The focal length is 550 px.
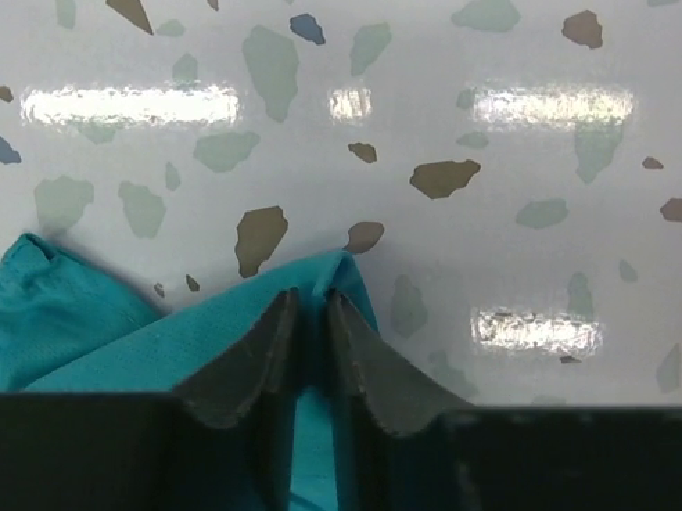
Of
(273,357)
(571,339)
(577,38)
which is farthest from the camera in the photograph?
(571,339)

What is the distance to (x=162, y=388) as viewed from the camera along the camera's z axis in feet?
0.544

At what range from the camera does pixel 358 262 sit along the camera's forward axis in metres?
0.167

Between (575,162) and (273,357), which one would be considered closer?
(273,357)

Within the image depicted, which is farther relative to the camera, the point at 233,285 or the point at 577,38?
the point at 233,285

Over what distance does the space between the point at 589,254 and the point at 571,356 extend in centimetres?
3.2

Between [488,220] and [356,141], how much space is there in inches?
1.74

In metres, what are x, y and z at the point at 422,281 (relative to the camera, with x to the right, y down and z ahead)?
(0.024, 0.008, 0.166)

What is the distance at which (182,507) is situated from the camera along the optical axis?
0.043m

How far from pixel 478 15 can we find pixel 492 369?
10.3 centimetres

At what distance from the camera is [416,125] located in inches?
6.07

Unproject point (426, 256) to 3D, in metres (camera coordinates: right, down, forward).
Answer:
(0.025, 0.000, 0.164)

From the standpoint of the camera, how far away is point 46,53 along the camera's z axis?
161mm

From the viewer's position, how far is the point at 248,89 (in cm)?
15.7

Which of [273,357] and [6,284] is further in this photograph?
[6,284]

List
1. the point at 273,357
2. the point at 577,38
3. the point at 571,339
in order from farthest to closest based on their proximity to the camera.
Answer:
the point at 571,339 > the point at 577,38 > the point at 273,357

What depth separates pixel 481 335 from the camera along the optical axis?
6.61 inches

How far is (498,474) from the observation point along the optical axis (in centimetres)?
3.2

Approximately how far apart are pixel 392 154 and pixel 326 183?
0.070 ft

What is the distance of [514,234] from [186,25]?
113 mm

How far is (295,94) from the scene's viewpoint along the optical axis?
0.156 m

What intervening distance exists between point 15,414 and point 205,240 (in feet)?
0.462

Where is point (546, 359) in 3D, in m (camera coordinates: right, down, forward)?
(0.062, 0.031, 0.167)
